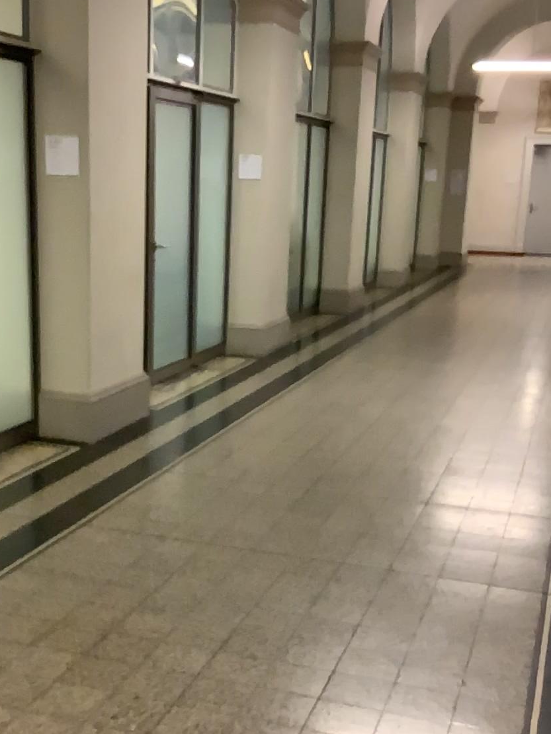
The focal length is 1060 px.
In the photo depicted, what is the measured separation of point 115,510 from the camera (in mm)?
4846

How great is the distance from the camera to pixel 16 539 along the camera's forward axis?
442 cm

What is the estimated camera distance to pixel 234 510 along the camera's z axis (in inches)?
194

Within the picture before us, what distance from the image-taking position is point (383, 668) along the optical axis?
135 inches

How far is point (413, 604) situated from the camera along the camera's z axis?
3966mm

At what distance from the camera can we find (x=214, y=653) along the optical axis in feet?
11.4

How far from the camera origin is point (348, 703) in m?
3.18

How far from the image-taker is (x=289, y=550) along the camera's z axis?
447 centimetres

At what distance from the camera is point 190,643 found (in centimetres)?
355
